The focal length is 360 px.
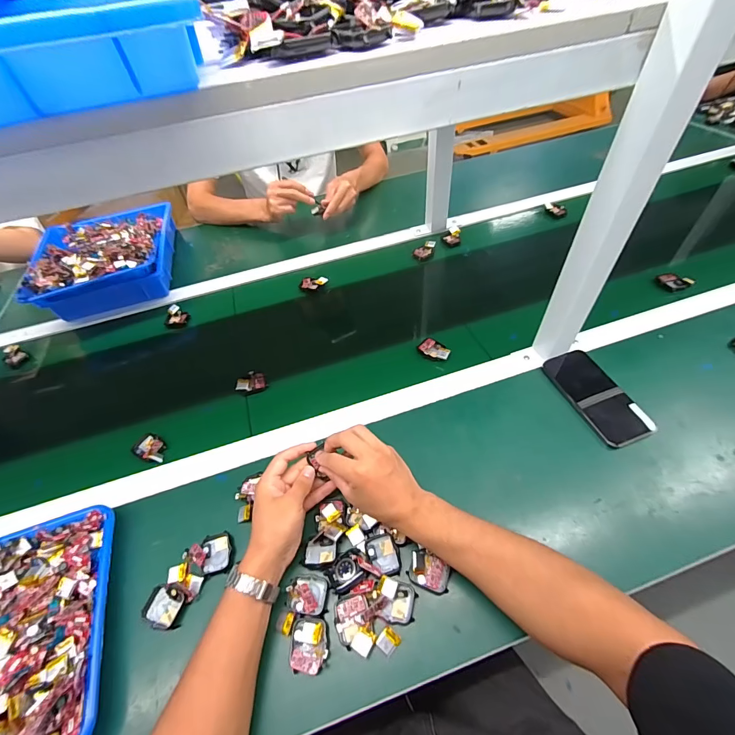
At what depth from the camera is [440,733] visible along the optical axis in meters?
0.461

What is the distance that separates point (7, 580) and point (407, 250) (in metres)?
0.818

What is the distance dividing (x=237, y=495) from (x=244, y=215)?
709mm

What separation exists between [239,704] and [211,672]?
40mm

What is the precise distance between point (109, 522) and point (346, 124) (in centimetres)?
52.3

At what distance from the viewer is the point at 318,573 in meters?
0.418

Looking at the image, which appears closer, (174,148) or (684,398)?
(174,148)

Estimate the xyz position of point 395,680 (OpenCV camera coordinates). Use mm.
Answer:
(28, 314, 361)

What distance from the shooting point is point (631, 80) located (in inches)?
12.93

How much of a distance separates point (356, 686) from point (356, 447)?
0.770 ft

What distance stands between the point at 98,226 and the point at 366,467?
0.898 meters

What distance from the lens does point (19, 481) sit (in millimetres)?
503

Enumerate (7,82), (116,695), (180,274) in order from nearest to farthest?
(7,82) < (116,695) < (180,274)

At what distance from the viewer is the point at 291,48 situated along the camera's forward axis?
0.840 ft

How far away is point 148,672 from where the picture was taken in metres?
0.380

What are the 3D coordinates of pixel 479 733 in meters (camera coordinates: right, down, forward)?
(0.139, 0.457, 0.449)

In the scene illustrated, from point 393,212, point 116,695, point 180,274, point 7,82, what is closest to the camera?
point 7,82

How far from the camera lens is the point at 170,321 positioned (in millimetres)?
711

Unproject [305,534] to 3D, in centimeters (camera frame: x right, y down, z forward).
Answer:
(-7.6, 20.7, 44.5)

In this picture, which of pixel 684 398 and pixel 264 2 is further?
pixel 684 398

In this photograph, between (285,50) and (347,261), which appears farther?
(347,261)

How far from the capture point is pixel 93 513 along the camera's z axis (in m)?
0.457

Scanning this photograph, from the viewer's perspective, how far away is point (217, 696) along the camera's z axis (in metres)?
0.320
